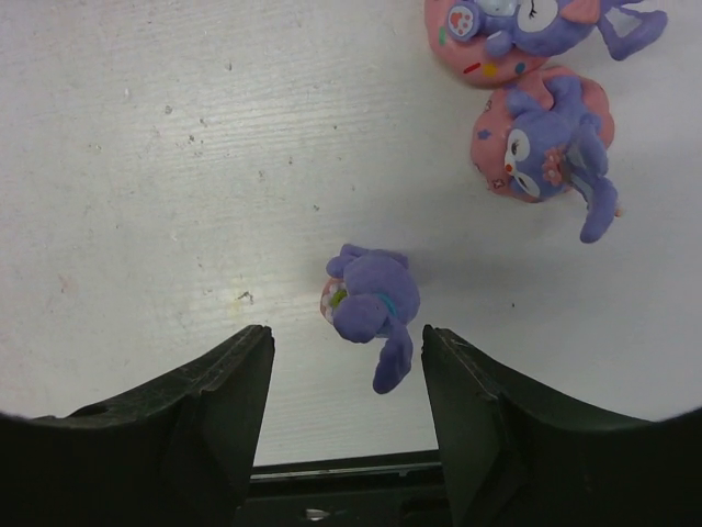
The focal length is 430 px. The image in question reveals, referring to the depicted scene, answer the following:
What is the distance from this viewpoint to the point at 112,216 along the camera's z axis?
0.227 metres

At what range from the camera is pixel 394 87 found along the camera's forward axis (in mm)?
207

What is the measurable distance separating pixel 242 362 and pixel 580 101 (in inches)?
6.70

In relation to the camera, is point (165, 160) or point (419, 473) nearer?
point (165, 160)

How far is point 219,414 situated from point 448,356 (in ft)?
0.193

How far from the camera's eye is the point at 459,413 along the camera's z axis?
0.336 feet

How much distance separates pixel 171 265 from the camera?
232mm

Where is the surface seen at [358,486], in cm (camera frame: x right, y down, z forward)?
(0.6, 13.4, 25.6)

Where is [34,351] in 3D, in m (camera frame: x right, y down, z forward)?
(-0.182, 0.052, 0.247)

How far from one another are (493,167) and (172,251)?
0.546 feet

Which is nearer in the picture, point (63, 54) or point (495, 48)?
point (495, 48)

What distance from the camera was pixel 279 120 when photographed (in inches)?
8.37

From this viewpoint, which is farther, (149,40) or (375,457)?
(375,457)

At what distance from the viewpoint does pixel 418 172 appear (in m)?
0.215

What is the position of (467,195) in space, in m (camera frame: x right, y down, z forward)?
(0.060, -0.033, 0.216)

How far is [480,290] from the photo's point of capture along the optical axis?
226mm

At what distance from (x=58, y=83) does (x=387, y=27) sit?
166 millimetres

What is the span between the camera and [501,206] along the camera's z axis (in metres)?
0.216

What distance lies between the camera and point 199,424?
0.080 metres

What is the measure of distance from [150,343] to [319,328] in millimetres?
97

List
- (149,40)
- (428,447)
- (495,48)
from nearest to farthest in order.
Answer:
(495,48) < (149,40) < (428,447)

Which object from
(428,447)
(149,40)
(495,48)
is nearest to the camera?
(495,48)
